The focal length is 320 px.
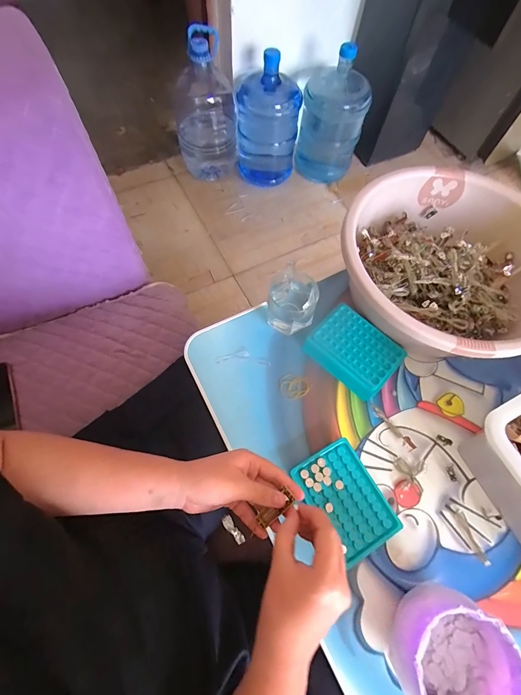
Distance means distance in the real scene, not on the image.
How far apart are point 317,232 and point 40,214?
1039 millimetres

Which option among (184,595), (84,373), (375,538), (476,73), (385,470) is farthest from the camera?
(476,73)

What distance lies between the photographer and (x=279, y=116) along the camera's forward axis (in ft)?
3.708

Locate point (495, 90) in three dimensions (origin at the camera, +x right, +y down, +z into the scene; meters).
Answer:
(0.972, -1.059, 1.317)

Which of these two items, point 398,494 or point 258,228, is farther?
point 258,228

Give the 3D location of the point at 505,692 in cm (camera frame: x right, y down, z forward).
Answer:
(24.2, 34.1, 31.5)

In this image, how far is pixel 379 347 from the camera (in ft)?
1.609

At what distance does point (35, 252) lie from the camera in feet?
1.749

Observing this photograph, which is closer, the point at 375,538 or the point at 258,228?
the point at 375,538

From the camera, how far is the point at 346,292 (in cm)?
58.2

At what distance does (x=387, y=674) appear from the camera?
36.9 centimetres

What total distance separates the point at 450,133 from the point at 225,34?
1109 millimetres

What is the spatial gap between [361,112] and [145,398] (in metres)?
1.322

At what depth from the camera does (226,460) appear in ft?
1.159

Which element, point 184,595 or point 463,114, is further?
point 463,114

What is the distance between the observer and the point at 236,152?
4.416 feet

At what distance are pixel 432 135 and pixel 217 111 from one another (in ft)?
3.532

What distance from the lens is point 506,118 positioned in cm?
133.1

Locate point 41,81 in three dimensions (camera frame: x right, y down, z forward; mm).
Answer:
(-280, -341, 408)

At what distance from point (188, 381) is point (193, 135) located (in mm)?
1230

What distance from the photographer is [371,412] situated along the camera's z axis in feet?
1.586

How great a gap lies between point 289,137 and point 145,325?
40.43 inches

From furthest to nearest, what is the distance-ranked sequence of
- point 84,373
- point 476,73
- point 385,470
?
point 476,73 > point 84,373 > point 385,470
